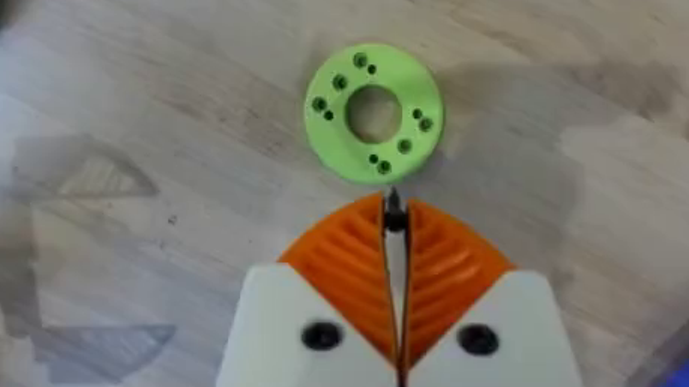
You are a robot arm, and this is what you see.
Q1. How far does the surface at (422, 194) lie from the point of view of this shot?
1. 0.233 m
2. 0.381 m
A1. 2

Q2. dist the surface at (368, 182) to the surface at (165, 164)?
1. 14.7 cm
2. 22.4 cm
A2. 1

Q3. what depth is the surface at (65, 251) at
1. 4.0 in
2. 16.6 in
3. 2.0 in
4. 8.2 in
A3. 2

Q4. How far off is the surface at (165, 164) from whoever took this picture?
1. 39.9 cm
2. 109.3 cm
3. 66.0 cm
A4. 1

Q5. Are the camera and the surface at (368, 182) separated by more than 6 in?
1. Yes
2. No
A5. 1

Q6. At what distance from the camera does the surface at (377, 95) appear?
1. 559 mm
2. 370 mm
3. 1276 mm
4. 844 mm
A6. 2

